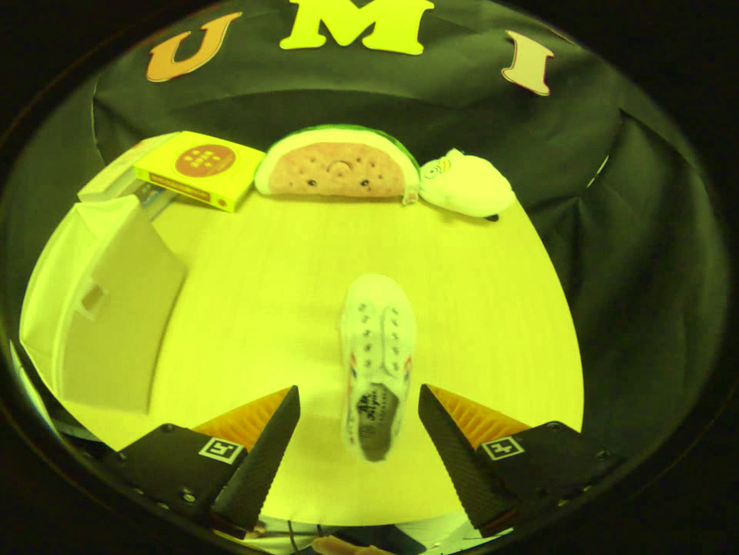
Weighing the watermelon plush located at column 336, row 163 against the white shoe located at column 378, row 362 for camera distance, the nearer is the white shoe.
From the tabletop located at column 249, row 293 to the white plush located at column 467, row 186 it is 0.410 m.
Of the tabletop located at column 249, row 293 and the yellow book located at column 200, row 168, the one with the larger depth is the yellow book.
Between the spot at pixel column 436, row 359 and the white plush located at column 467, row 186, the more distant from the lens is the white plush located at column 467, row 186.
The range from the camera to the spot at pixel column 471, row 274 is 0.395 m.
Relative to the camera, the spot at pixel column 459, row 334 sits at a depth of 0.319 m.
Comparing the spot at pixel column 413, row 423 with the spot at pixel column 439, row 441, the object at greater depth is the spot at pixel column 413, row 423.
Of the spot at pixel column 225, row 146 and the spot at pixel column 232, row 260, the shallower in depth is the spot at pixel column 232, row 260.
